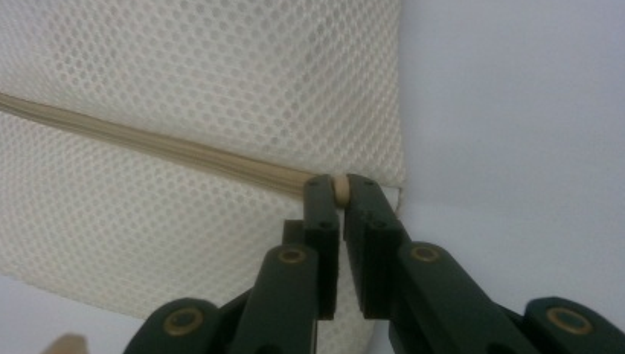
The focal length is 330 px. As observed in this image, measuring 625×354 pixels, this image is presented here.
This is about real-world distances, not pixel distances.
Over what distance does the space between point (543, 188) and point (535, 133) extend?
23 millimetres

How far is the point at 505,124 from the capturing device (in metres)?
0.140

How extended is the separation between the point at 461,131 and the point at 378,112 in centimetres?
4.6

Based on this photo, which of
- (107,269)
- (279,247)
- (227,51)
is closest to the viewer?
(279,247)

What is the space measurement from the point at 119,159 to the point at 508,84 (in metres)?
0.167

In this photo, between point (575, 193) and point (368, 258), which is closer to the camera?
point (368, 258)

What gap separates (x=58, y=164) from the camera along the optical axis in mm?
151

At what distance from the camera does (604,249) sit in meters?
0.130

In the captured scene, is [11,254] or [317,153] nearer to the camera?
[317,153]

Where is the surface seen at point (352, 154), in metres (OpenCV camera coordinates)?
(0.014, -0.008, 0.114)

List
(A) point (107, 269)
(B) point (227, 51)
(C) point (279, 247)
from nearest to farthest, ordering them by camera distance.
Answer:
1. (C) point (279, 247)
2. (B) point (227, 51)
3. (A) point (107, 269)

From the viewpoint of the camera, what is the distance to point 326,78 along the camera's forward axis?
10.7 cm

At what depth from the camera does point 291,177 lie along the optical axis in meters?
0.113

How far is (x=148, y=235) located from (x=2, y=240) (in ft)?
0.290

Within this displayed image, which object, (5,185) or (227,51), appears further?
(5,185)

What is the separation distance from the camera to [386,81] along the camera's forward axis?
0.124m

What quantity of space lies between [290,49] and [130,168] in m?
0.085

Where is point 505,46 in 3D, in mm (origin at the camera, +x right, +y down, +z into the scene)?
(82, -55, 141)

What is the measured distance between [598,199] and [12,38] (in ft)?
0.830

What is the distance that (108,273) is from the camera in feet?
0.474

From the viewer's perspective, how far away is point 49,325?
182 millimetres

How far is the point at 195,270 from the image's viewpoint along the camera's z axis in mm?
131

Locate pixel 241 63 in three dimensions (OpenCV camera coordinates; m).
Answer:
(-0.022, -0.036, 0.105)
